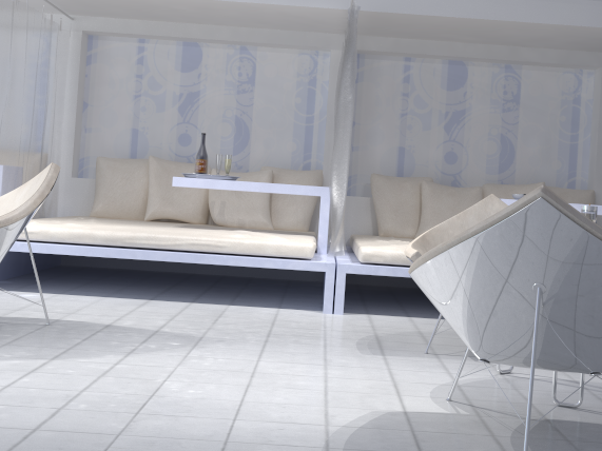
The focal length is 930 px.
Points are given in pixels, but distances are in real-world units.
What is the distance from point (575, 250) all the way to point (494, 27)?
14.7ft

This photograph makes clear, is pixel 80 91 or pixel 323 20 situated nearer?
pixel 323 20

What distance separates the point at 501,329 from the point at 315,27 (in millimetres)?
4870

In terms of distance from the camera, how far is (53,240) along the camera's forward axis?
5563mm

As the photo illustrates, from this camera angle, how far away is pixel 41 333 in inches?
165

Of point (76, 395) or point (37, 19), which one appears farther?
point (37, 19)

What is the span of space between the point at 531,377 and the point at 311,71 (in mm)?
5390

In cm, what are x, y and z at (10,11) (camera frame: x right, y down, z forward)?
(-188, -139, 608)

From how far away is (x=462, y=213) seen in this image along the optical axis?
15.8 ft

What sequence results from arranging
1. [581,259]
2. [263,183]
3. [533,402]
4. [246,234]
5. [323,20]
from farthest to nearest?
1. [323,20]
2. [263,183]
3. [246,234]
4. [533,402]
5. [581,259]

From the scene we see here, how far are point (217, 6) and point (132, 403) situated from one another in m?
4.30

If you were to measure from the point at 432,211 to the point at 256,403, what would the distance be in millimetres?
4404

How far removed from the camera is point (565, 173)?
7649 millimetres

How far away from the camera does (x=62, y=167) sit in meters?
7.55

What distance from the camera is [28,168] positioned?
6807mm

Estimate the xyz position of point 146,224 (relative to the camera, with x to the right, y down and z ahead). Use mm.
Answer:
(-1091, -7, 6661)

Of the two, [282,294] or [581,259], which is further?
[282,294]

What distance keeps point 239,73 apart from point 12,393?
5017mm

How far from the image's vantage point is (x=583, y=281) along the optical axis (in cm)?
262

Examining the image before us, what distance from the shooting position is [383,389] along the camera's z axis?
11.2ft

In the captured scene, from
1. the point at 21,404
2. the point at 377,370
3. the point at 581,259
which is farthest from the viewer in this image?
the point at 377,370

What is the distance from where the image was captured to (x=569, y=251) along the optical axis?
2.57 m

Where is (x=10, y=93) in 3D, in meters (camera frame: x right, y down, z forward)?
(-1.91, -0.87, 6.21)
